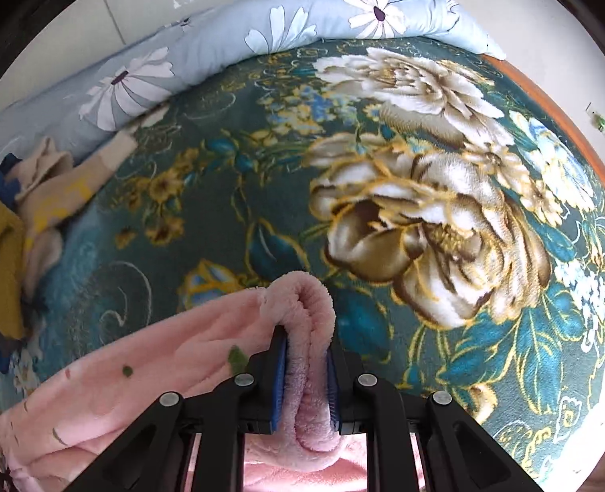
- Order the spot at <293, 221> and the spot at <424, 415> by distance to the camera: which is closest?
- the spot at <424, 415>
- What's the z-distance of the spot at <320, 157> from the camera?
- 8.5 inches
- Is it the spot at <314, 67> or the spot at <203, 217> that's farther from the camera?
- the spot at <314, 67>
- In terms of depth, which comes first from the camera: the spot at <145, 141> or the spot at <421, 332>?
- the spot at <421, 332>
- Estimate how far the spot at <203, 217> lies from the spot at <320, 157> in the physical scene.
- 4.6 inches
